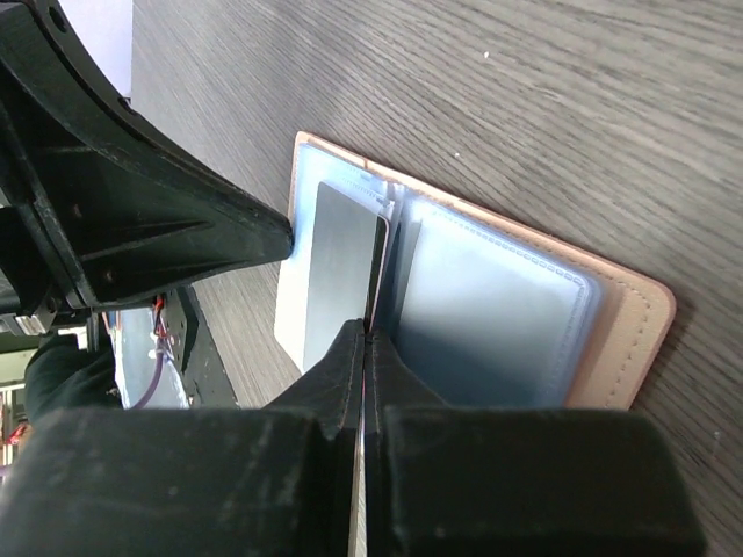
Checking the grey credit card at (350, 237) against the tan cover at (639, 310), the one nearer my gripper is the grey credit card.
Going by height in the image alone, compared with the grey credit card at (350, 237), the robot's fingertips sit lower.
